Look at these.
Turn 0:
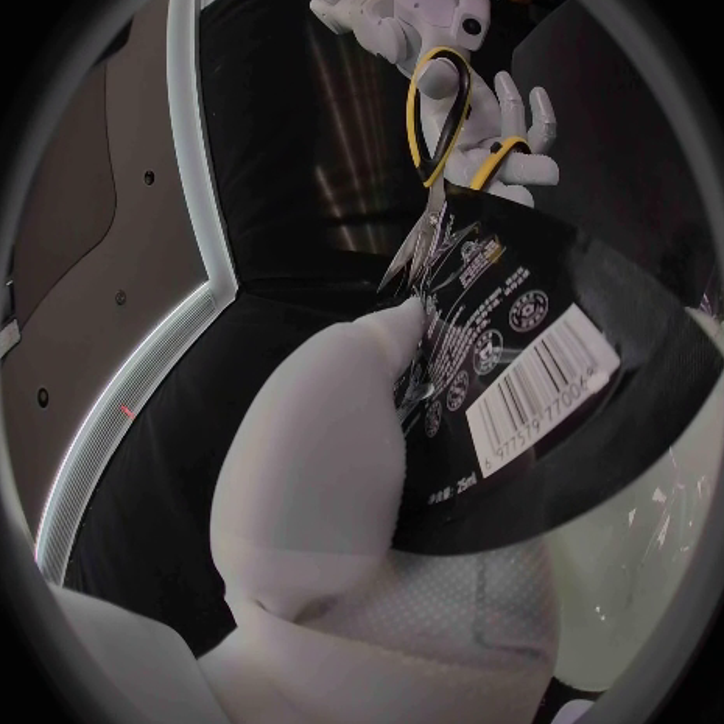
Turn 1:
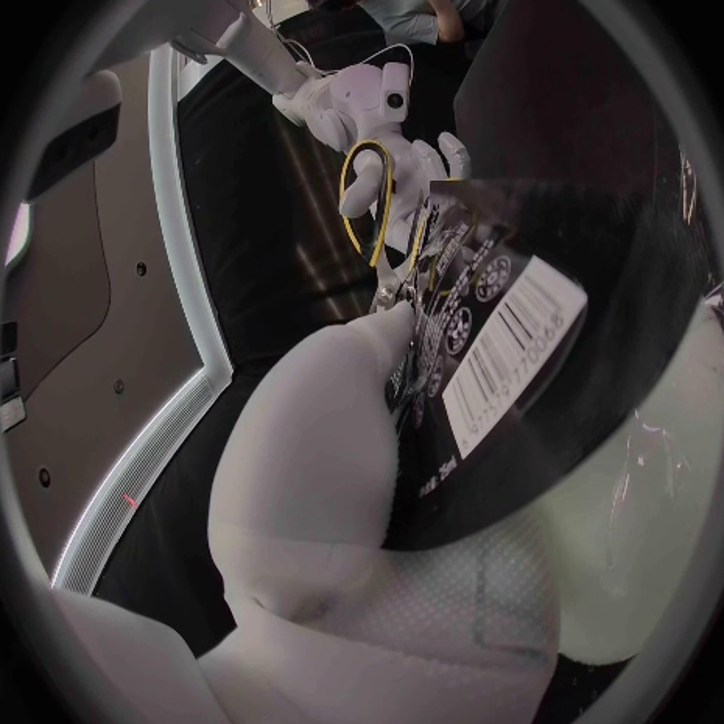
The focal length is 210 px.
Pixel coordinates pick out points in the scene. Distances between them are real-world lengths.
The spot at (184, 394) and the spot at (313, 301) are 998 millimeters apart.
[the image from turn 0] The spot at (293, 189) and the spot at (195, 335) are 977 millimeters apart.
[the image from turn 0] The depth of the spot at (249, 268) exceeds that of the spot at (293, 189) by 377 millimeters.
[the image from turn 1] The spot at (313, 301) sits 1169 millimeters from the camera.
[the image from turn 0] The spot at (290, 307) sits 1247 millimeters from the camera.
